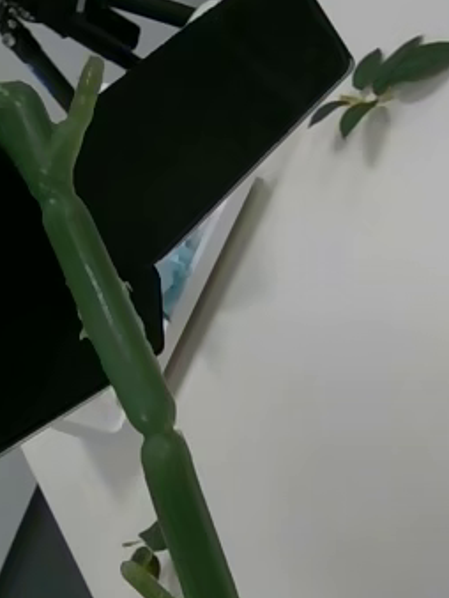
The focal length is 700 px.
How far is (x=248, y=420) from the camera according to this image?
64.8 centimetres

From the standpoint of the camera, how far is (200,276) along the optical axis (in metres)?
0.742

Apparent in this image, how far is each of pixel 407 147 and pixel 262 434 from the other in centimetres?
27.8

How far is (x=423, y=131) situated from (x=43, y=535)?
2.469 meters

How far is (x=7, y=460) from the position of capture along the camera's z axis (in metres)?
2.684

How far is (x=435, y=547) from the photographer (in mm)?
443

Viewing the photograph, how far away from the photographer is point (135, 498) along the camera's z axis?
766mm

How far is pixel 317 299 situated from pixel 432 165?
0.148 meters

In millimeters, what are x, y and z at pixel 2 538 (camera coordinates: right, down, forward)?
(-911, 984, 2786)

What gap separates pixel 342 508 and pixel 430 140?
30.4 cm

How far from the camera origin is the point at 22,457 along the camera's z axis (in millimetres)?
2717

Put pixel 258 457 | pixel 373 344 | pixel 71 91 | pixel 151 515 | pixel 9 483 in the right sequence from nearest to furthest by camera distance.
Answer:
pixel 373 344
pixel 258 457
pixel 151 515
pixel 71 91
pixel 9 483

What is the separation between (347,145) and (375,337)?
0.669 ft

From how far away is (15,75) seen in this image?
2.368m

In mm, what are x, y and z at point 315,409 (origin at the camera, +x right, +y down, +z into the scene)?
(77, 93, 579)

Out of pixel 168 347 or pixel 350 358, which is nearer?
pixel 350 358

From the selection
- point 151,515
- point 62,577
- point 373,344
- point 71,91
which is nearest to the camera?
point 373,344

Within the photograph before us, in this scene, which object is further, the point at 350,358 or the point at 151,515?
the point at 151,515

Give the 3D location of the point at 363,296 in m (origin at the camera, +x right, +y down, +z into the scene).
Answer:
(0.115, -0.001, 0.578)

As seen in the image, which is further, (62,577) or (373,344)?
(62,577)

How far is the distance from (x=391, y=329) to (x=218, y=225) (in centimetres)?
25.7

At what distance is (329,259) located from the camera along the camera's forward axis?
2.060 feet

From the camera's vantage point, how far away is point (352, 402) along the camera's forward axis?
54.7 cm
